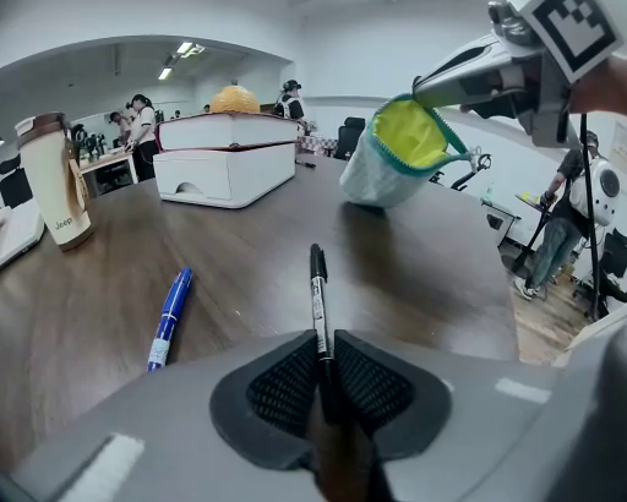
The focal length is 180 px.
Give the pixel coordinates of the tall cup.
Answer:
(49, 184)

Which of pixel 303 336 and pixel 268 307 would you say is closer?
pixel 303 336

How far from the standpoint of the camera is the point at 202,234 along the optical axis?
208mm

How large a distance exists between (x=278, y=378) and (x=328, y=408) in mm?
55

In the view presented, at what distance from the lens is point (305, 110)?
2.935 meters

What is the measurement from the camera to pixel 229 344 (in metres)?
0.106

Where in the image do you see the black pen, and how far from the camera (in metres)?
(321, 299), 0.133 metres

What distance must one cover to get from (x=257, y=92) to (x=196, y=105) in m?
2.265

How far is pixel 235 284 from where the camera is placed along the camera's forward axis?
148 millimetres

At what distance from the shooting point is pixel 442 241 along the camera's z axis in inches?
8.81

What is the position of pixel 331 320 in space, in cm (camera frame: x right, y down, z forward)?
(1.2, 5.0, 12.7)

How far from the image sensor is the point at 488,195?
1.779m

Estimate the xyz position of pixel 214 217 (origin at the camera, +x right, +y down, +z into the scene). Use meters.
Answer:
(-0.141, -0.047, 0.247)

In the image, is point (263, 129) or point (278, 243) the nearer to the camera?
point (278, 243)

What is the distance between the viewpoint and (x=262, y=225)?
0.761 feet

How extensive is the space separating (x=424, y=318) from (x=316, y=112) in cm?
373.3

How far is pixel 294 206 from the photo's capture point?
293 mm

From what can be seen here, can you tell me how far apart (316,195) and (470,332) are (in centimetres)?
31.5

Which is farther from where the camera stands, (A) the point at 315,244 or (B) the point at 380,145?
(A) the point at 315,244
